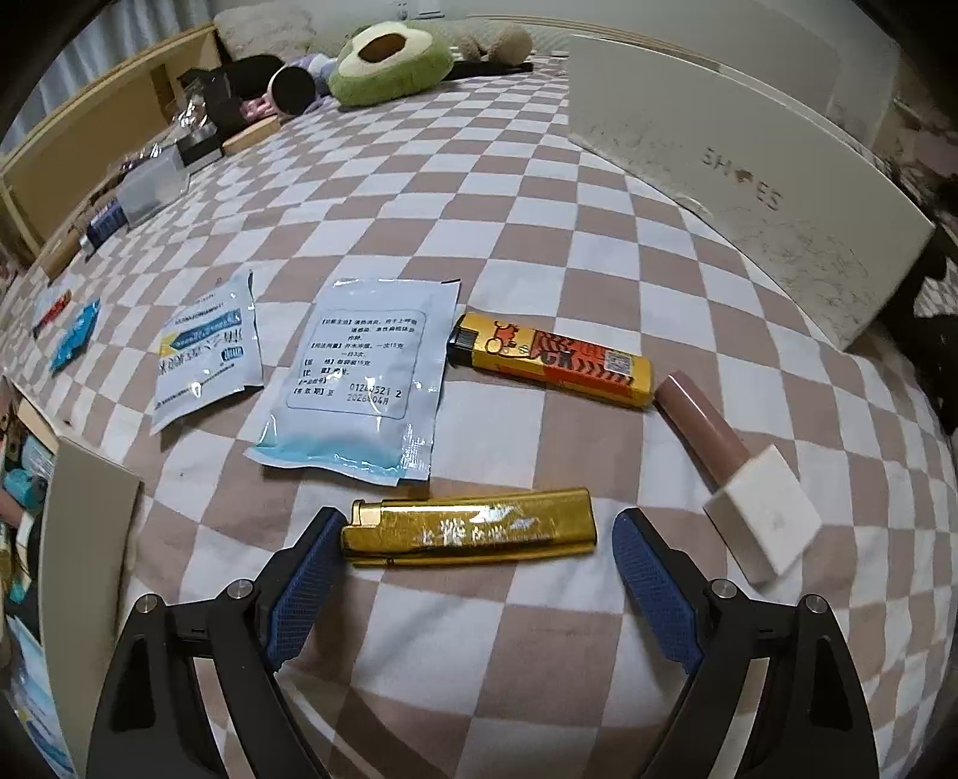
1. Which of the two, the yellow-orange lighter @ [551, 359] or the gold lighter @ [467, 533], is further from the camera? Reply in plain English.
Checking the yellow-orange lighter @ [551, 359] against the gold lighter @ [467, 533], the farther from the camera turns out to be the yellow-orange lighter.
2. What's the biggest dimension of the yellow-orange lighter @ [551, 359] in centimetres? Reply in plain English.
In real life, the yellow-orange lighter @ [551, 359] is about 7.8 centimetres long.
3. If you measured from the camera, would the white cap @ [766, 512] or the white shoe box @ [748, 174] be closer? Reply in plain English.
In the depth comparison of the white cap @ [766, 512] and the white shoe box @ [748, 174], the closer one is the white cap.
